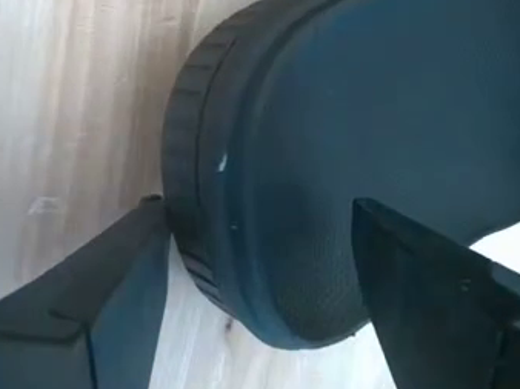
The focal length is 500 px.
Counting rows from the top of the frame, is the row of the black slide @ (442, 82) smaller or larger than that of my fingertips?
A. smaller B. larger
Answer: A. smaller
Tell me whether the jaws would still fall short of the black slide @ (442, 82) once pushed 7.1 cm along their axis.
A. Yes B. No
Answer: B. No
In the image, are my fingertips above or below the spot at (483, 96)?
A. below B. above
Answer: A. below
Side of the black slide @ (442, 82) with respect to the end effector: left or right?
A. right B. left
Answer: A. right
